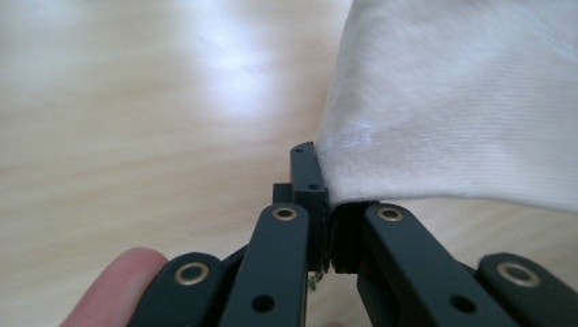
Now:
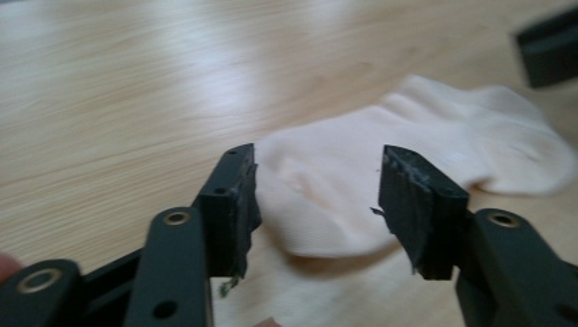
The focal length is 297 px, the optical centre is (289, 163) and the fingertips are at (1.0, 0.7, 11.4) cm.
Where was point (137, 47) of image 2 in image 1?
[159, 45]
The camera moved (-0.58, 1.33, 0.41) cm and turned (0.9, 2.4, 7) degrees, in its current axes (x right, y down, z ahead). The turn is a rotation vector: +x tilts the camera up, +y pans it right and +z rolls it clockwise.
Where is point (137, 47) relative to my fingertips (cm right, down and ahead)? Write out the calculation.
In image 1: (159, 45)
Lens distortion: small
With the camera's turn undone = (159, 45) rotated by (-0.9, -2.4, -7) degrees = (131, 66)
Parallax in y = 66 - 47 = 19 px
Pixels from centre = 66 - 163 = -97 px
Depth = (focal length * move down - pixels from centre * move ahead) / parallax = (297 * 1.33 - (-97) * 0.41) / 19 = (395.01 - (-39.77)) / 19 = 434.78 / 19 = 22.9 cm
Right of the camera: about -11.9 cm
Down from the camera: about -9.1 cm
From the fingertips = (right, down, depth) - fingertips = (-11.9, -9.1, 22.9) - (1.0, 0.7, 11.4) = (-12.9, -9.8, 11.5) cm
If I closed now, would that point be between the fingertips? no
